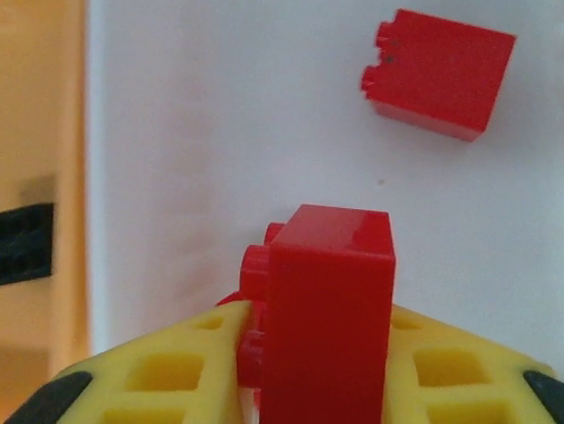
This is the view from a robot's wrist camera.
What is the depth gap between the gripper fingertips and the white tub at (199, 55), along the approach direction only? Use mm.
That'd be 118 millimetres.
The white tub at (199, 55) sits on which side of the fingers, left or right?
Looks like left.
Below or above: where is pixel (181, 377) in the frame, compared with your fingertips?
In the frame, pixel (181, 377) is below the fingertips.
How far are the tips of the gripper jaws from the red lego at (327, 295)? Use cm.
It's 3.4 centimetres.
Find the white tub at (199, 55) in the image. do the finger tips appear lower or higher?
The finger tips are lower in the image.
